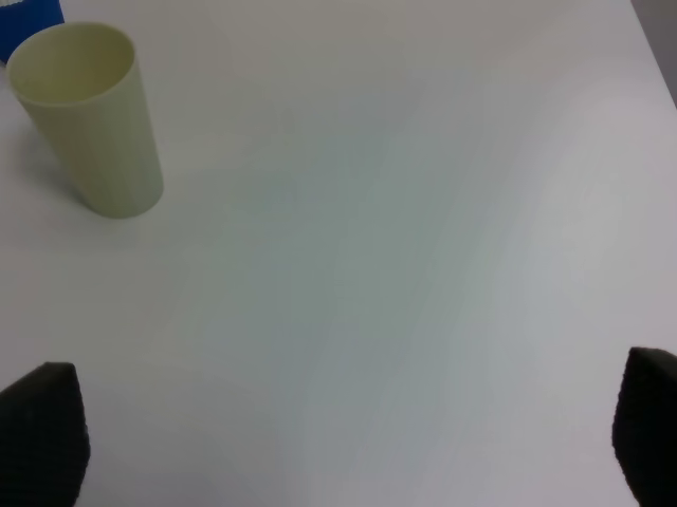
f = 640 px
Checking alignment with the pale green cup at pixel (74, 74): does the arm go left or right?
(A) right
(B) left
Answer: (B) left
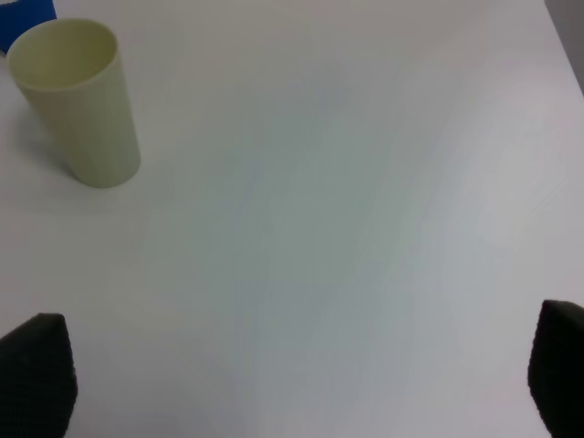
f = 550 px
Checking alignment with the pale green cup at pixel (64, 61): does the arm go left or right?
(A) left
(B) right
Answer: (A) left
